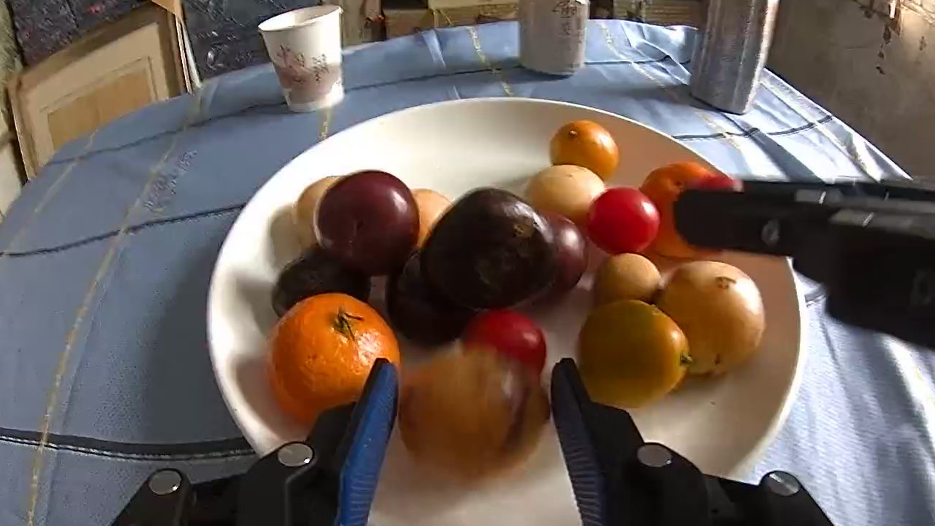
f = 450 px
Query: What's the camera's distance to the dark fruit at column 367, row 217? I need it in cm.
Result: 15 centimetres.
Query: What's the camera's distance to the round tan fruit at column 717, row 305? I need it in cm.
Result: 14 centimetres.
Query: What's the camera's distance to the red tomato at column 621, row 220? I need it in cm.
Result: 18 centimetres.
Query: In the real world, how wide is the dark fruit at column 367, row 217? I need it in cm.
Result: 4 centimetres.
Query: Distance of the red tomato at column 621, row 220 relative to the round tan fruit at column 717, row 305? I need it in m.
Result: 0.05 metres.
